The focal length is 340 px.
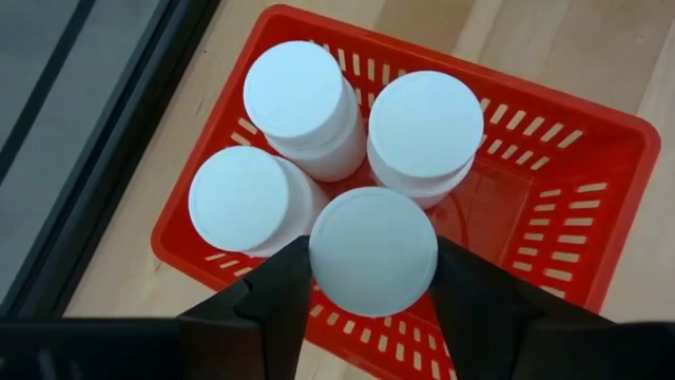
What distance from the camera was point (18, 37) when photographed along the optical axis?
104.5 centimetres

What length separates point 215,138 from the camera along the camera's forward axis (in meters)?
0.134

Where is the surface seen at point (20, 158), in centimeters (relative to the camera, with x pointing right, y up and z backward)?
(-90.8, 9.9, -95.8)

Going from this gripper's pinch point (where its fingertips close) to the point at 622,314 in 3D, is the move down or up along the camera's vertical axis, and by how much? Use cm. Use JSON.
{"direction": "down", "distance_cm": 3.4}

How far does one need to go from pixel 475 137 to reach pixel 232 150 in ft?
0.240

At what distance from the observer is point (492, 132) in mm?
143

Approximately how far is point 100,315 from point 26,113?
1139 millimetres

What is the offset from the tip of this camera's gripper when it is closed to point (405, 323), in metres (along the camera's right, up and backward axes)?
(0.019, -0.039, -0.043)

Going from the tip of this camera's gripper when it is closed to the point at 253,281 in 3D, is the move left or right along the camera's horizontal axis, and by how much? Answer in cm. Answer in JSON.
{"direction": "left", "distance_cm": 2.9}

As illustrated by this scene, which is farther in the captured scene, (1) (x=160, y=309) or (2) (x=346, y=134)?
(1) (x=160, y=309)

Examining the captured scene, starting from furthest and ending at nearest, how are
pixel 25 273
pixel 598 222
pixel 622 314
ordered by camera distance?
pixel 25 273, pixel 622 314, pixel 598 222

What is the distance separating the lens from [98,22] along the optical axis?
992 millimetres

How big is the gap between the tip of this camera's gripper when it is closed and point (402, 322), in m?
0.061

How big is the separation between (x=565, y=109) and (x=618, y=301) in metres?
0.097

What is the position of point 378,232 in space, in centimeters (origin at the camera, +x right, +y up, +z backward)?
(1.0, -1.1, -9.4)

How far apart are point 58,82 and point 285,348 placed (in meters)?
1.272

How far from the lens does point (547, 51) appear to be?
17.3 centimetres

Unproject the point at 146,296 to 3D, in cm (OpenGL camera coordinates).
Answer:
(-10.6, -5.6, -18.5)

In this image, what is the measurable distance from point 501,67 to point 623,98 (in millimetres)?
59

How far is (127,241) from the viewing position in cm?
19.2

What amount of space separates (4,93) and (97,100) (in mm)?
342

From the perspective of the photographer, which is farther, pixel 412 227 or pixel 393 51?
pixel 393 51

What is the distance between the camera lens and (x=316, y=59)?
0.354 ft

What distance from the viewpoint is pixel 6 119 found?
3.303 ft

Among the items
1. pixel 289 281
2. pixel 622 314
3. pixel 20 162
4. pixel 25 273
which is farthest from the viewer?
pixel 20 162

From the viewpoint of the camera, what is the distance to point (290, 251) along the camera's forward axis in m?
0.090

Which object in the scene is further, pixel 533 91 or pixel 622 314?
pixel 622 314
